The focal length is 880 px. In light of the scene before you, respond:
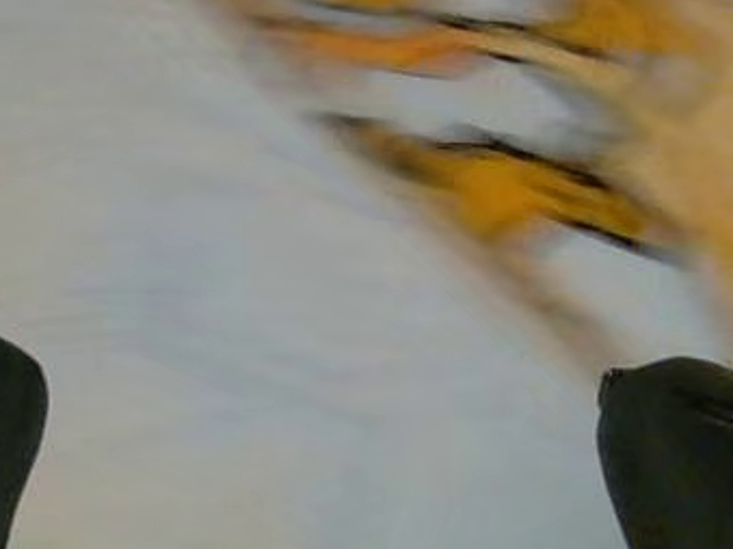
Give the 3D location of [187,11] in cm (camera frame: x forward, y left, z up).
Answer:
(50.8, 10.3, 15.1)

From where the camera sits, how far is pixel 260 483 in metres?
0.29

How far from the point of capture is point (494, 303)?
357 millimetres

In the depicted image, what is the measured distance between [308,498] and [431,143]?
0.641 ft

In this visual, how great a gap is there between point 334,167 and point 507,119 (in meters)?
0.09

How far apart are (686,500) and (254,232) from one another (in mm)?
300

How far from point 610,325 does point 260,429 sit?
14.5 cm

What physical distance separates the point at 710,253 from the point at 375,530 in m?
0.18

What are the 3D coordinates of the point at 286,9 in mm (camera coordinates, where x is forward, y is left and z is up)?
(500, 45, 147)

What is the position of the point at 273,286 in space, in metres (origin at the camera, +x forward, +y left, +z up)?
(0.352, 0.037, -0.005)

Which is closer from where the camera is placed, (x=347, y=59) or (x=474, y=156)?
(x=474, y=156)

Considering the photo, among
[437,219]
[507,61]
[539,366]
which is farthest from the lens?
[507,61]

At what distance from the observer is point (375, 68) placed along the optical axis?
1.522 feet

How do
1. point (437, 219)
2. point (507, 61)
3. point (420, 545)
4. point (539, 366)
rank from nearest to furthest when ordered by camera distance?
1. point (420, 545)
2. point (539, 366)
3. point (437, 219)
4. point (507, 61)

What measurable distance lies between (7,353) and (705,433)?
7.1 centimetres

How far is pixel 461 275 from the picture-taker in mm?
367

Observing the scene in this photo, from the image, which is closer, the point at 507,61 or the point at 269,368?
the point at 269,368

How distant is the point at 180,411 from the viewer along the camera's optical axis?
30.4 cm

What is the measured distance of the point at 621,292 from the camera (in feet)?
1.21

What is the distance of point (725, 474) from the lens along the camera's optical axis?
0.268 ft

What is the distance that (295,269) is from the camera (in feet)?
1.18

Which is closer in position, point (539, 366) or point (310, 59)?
point (539, 366)

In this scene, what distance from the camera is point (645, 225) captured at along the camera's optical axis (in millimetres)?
385
